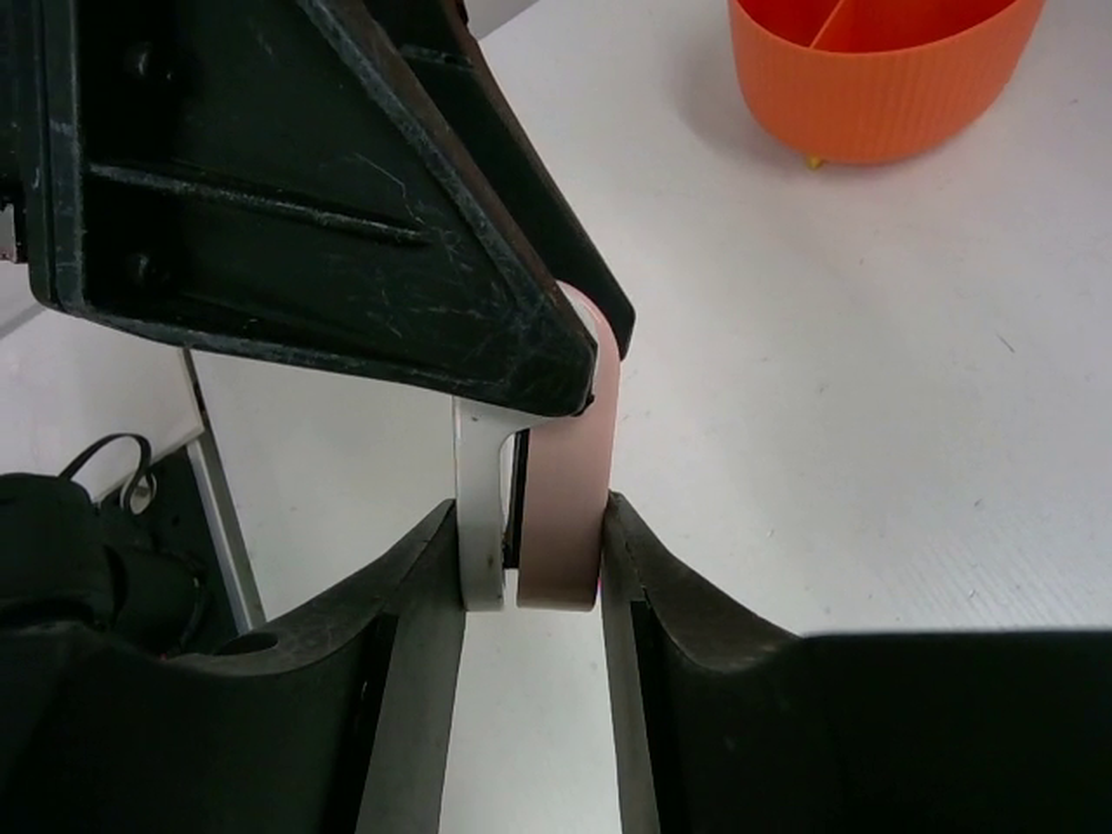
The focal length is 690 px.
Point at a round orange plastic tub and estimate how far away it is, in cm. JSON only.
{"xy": [847, 79], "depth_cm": 31.4}
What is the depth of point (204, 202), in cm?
10.9
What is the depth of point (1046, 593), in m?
0.294
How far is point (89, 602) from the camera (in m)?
0.317
